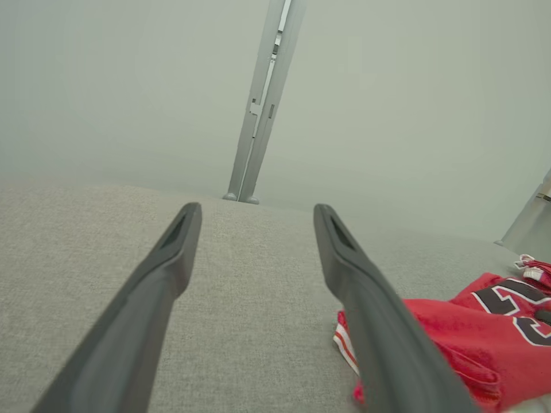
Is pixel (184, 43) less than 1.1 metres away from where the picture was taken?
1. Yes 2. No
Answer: 1.
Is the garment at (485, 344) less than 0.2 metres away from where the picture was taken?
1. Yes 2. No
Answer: 2.
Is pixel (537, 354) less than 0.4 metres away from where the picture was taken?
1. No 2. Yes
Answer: 2.
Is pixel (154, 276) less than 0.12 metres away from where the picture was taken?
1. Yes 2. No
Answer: 1.
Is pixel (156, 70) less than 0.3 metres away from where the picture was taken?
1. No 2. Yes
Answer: 1.
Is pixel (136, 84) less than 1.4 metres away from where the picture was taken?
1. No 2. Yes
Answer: 2.
